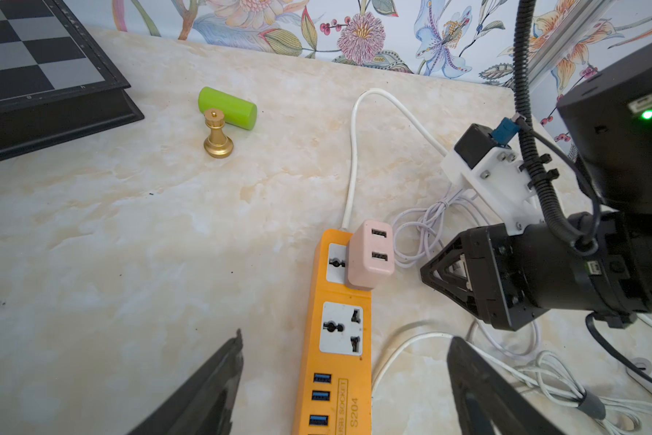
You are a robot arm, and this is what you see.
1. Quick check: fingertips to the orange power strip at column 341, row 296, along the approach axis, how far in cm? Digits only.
8.6
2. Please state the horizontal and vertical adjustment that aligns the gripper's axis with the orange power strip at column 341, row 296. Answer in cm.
left: 0.4, down: 5.6
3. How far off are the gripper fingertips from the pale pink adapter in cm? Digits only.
8.5
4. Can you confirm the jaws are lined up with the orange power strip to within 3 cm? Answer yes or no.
no
